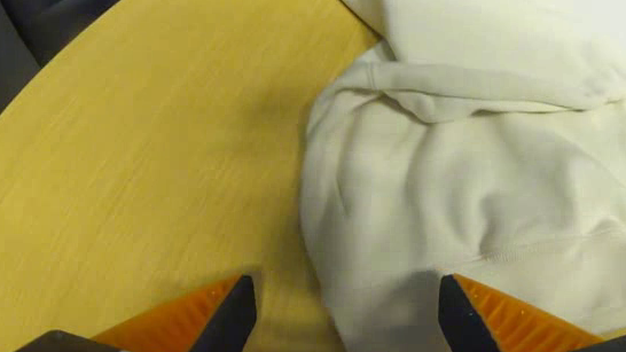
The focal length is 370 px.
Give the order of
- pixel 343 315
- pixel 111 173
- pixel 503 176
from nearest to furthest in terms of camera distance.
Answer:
pixel 343 315
pixel 503 176
pixel 111 173

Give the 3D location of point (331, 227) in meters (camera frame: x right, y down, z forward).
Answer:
(0.009, 0.028, 0.174)

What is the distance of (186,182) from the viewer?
0.667ft

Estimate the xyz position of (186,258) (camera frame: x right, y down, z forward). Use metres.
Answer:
(-0.066, 0.050, 0.179)

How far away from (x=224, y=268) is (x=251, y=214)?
0.116 feet

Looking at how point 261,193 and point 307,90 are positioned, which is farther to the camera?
point 307,90

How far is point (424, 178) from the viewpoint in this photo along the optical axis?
180 millimetres

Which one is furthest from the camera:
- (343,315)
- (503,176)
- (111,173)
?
(111,173)

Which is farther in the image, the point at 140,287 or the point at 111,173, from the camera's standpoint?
the point at 111,173

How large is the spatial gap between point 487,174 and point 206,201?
0.496 feet

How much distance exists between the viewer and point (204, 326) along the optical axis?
107 millimetres

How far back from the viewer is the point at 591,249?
0.466 ft

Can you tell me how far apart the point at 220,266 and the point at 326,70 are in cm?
16.0

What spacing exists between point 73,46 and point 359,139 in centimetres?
32.3

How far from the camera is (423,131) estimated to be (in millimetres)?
200

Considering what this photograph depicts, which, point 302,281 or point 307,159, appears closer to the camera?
point 302,281

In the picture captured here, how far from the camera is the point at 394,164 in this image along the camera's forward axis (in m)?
0.189

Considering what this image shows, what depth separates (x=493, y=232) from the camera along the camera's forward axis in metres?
0.158

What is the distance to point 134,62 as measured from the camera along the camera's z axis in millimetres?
272

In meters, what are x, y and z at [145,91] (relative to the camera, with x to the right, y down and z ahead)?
(-0.129, -0.068, 0.251)

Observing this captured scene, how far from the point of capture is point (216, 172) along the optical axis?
205 millimetres

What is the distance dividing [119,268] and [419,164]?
0.577 ft

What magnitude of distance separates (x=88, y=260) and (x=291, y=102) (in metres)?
0.169
